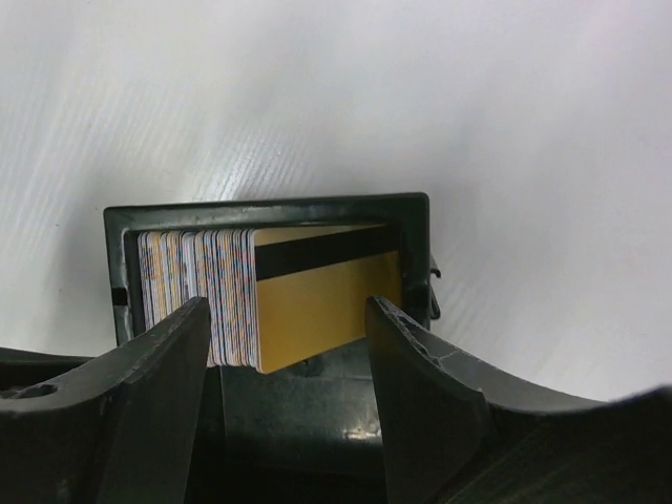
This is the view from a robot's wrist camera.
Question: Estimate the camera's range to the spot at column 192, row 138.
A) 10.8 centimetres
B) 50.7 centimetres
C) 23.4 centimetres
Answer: C

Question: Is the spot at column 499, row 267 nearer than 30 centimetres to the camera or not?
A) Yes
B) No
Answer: A

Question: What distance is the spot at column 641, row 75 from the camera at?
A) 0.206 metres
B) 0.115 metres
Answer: A

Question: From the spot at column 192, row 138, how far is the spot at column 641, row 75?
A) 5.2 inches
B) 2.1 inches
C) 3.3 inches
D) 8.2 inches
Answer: D

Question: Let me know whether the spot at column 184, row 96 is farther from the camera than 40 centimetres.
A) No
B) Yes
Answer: A

